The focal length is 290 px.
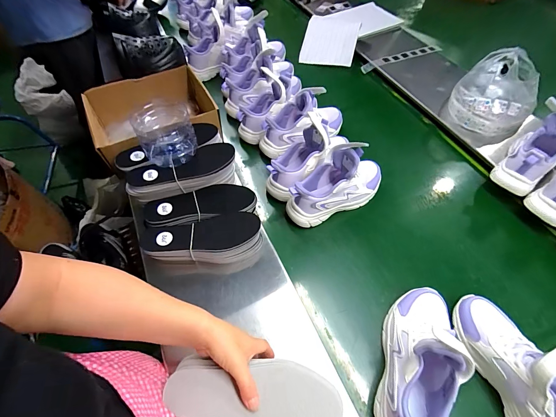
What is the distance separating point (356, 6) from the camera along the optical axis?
3.792 feet

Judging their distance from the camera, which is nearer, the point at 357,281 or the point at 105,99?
the point at 357,281

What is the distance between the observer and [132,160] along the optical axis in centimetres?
57.5

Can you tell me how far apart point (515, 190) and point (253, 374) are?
0.653 metres

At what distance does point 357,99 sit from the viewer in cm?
86.5

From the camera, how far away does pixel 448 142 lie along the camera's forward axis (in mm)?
762

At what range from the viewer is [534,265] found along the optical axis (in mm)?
582

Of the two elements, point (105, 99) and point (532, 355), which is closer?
point (532, 355)

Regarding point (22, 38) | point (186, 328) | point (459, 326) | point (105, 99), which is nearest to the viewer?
point (186, 328)

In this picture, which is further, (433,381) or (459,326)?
(459,326)

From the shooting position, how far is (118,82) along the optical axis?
28.21 inches

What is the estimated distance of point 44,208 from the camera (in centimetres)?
121.3

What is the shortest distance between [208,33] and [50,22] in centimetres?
48.8

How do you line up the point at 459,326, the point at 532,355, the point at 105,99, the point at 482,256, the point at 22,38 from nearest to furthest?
the point at 532,355, the point at 459,326, the point at 482,256, the point at 105,99, the point at 22,38

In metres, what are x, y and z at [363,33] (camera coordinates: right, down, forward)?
(0.307, -0.625, 1.023)

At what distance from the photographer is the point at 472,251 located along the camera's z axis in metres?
0.573

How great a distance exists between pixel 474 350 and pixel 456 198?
1.065ft

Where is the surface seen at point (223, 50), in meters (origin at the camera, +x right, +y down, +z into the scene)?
(-0.160, -0.467, 0.843)

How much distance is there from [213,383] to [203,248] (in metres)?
0.208

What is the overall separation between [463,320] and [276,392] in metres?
0.332

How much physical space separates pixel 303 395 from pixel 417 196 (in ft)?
1.595

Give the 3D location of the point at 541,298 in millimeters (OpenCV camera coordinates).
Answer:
(496, 170, 538)

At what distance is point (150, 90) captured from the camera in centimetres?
76.5
